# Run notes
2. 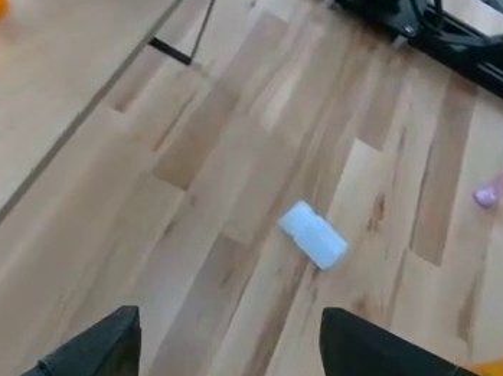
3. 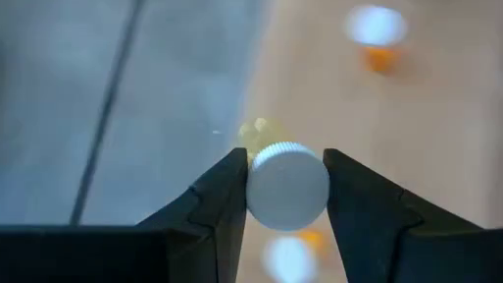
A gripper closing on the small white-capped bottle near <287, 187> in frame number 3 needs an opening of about 2.4 cm.
